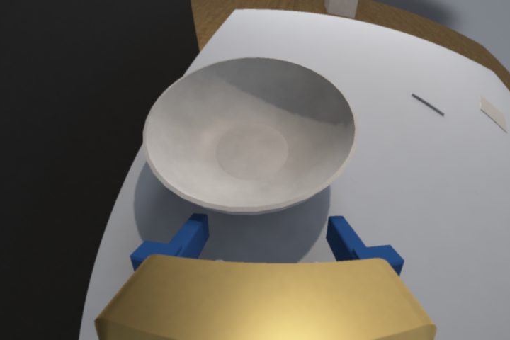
Q: The driver bit at pixel x=428, y=104 vs. the bowl at pixel x=250, y=135 — which is nearer the gripper?
A: The bowl.
Q: Based on the hand-eye camera, up or down to aim at the point at x=256, y=76?
A: Up.
Q: quick check: the point at x=302, y=37 left or right of the tool tip
A: Right.
Q: fingertips to the point at x=383, y=188 under 0.2 meters? (yes/no)
A: Yes.
Q: How far does the point at x=256, y=76 lie from the point of view of this shot?
A: 0.234 meters.
Q: Is the target, the point at x=256, y=76, left or right of where the fingers are?
A: Left.
Q: Along the approach direction, how far must the gripper still advance to reach the point at x=302, y=37?
A: 0.289 meters.
